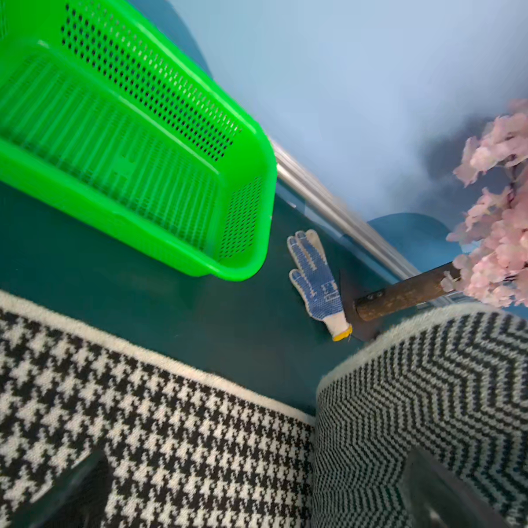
Operator: Please tell me how far I should go up or down in the gripper's frame to center on the basket located at [52, 90]. I need it in centimetres.
Robot: up: 12.0
Operator: Guess how far the basket located at [52, 90] is from the lens. I need it in centimetres. Digits only.
Robot: 35.5
Operator: What left-right shift would put the TCP in line with the basket located at [52, 90], in centimetres?
Robot: left: 24.7
